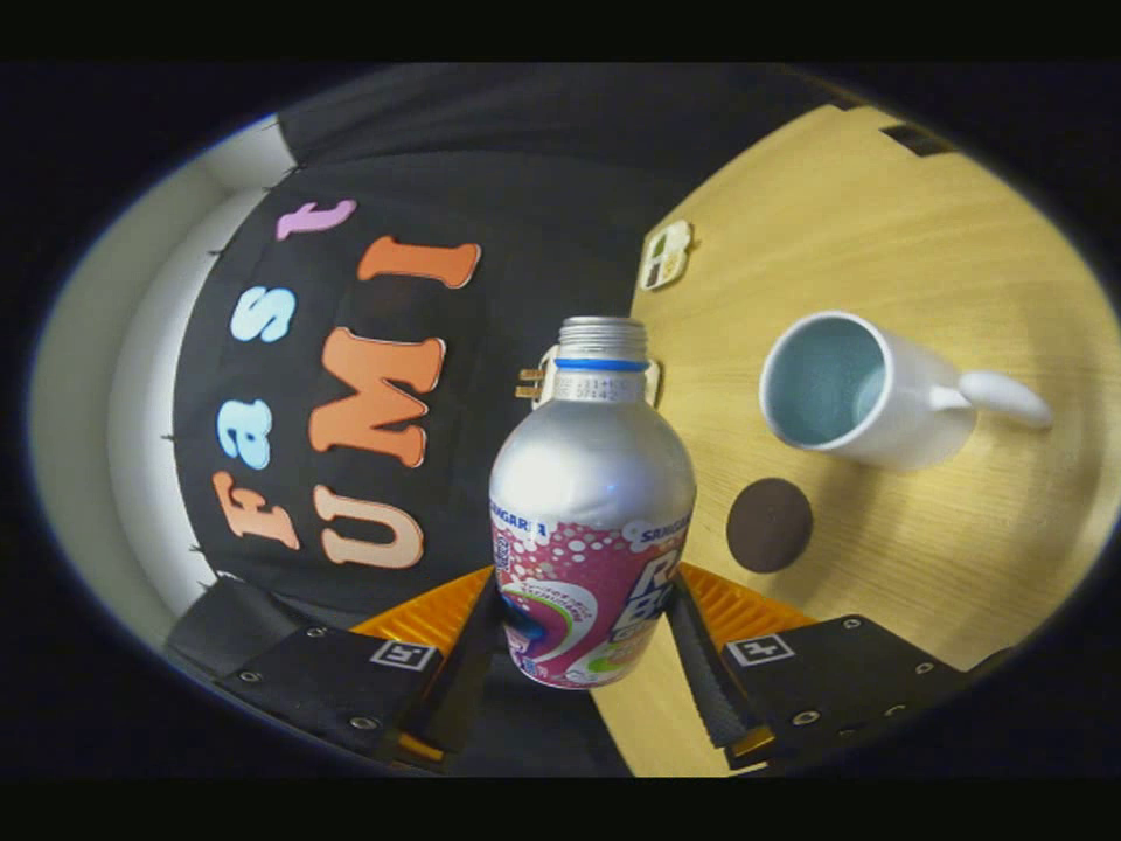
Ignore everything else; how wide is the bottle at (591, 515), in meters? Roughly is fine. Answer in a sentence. The real-world width of the bottle at (591, 515) is close to 0.06 m.
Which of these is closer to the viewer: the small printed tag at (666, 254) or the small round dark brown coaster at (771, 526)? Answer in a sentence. When the small printed tag at (666, 254) and the small round dark brown coaster at (771, 526) are compared by distance to the camera, the closer is the small round dark brown coaster.
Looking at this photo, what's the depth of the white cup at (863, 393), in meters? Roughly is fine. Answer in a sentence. The distance between the lens and the white cup at (863, 393) is 0.17 m.
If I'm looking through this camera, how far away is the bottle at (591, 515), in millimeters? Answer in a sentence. The distance between the lens and the bottle at (591, 515) is 94 mm.
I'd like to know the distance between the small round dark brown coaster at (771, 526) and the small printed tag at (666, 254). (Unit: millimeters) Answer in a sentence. The small round dark brown coaster at (771, 526) and the small printed tag at (666, 254) are 434 mm apart.
